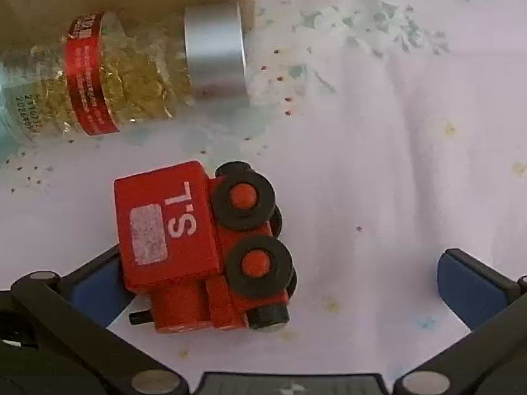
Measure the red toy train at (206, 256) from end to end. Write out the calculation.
Actual span ≈ 4.5 cm
Opposite edges: (195, 161), (215, 327)
Apparent span = sqrt((215 - 195)^2 + (327 - 161)^2) = 167 px
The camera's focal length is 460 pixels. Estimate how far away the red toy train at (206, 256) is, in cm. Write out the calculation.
Depth = focal length * actual span / apparent span = 460 * 4.5 / 167 = 12.4 cm
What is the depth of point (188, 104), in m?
0.155
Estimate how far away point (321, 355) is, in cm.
13.6
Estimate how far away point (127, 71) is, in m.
0.142
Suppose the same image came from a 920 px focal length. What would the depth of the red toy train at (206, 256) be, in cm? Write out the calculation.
Depth = focal length * actual span / apparent span = 920 * 4.5 / 167 = 24.8 cm
